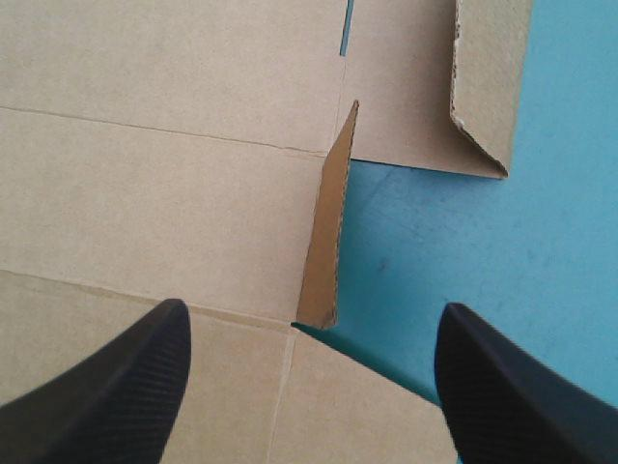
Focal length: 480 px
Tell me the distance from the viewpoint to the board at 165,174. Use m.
~0.296 m
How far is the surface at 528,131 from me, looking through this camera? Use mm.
~272 mm
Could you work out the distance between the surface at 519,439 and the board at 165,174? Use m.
~0.256 m
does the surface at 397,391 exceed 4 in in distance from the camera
Yep
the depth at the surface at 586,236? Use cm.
~26.4 cm
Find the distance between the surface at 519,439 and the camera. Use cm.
~7.9 cm
